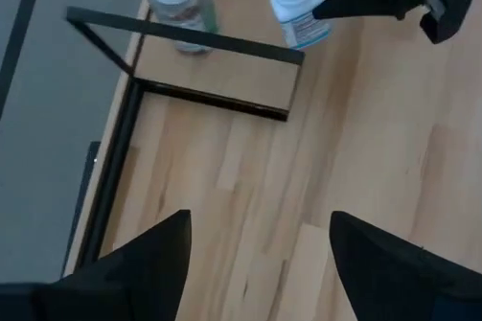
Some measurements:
The small white bottle at (305, 30) sits on which side of the fingers, left or right? Right.
How much approach distance remains between the fingertips and the small white bottle at (305, 30)? 235 mm.
